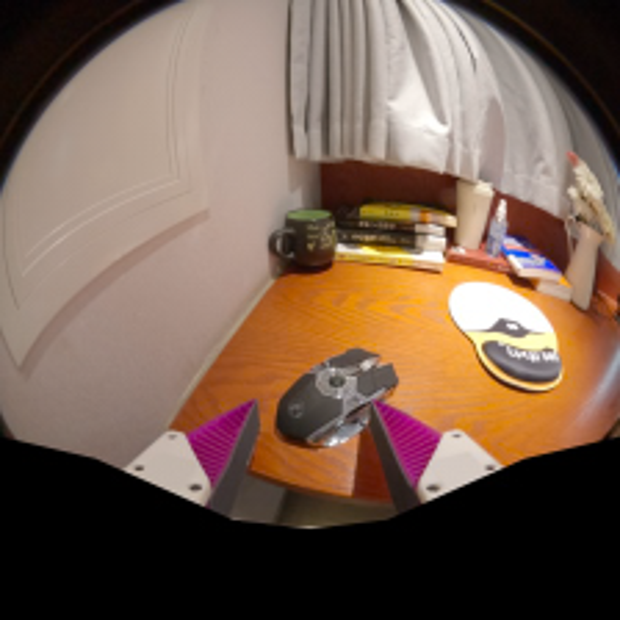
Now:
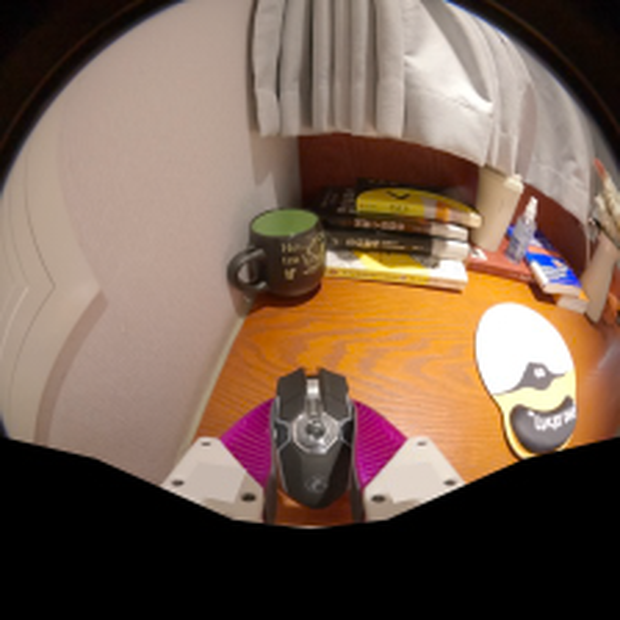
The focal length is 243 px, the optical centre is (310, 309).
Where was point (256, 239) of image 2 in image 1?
[289, 223]
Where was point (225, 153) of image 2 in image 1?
[274, 166]
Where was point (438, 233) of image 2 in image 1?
[421, 230]
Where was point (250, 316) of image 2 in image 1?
[280, 279]
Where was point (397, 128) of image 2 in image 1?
[381, 154]
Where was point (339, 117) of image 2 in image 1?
[346, 148]
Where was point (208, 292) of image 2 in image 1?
[256, 248]
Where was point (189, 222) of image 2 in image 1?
[252, 200]
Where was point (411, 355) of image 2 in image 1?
[394, 303]
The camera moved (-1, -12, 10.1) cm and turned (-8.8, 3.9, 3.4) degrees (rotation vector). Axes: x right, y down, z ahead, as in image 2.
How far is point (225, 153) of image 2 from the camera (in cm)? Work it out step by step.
Same point in image 1: (274, 166)
Lens distortion: too large to triangulate
Depth ≈ 19.8 cm
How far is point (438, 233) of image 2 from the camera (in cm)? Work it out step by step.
Same point in image 1: (421, 230)
Lens distortion: too large to triangulate
Depth ≈ 30.7 cm
